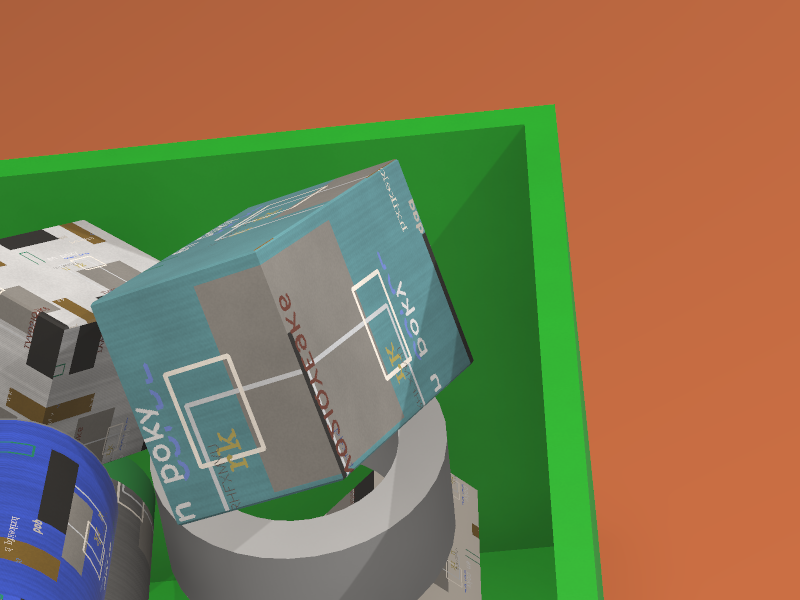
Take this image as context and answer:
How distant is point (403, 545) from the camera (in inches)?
39.79

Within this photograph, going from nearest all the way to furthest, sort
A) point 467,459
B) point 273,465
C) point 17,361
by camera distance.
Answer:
point 273,465
point 17,361
point 467,459

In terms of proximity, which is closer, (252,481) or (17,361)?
(252,481)

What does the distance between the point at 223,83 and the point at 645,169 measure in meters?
0.26

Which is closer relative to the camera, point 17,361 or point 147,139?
point 17,361

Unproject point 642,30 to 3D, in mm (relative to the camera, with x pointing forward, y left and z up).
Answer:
(1534, -136, 151)

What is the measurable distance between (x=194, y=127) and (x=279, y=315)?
2.023 feet

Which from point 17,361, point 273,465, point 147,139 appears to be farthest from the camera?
point 147,139

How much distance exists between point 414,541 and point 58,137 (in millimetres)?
566

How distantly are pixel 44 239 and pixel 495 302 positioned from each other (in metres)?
0.19

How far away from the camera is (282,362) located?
0.91 metres

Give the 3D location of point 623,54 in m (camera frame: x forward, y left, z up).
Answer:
(1.515, -0.123, 0.136)

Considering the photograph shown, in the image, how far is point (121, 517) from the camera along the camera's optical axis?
103.7 centimetres

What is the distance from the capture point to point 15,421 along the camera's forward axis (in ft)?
3.15

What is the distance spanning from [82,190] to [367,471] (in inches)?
7.14

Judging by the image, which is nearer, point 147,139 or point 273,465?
point 273,465

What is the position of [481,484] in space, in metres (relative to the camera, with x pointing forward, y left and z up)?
(1.169, -0.035, -0.079)

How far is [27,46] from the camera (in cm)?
160.1

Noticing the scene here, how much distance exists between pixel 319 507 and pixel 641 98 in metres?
0.40

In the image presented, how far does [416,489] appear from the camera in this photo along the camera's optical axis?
1.01 metres

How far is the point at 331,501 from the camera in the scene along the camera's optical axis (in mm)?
1174

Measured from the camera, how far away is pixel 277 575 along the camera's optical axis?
99.9 centimetres

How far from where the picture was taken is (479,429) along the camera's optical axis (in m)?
1.15
